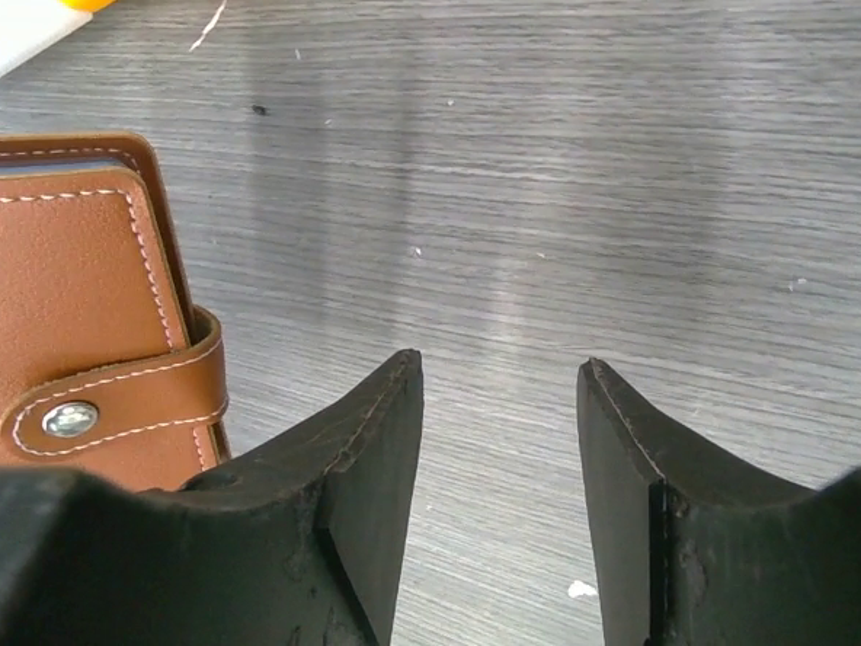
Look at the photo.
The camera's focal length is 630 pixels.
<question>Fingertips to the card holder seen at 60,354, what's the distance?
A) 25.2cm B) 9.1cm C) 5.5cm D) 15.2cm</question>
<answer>B</answer>
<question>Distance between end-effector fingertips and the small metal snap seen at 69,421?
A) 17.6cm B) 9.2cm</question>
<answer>B</answer>
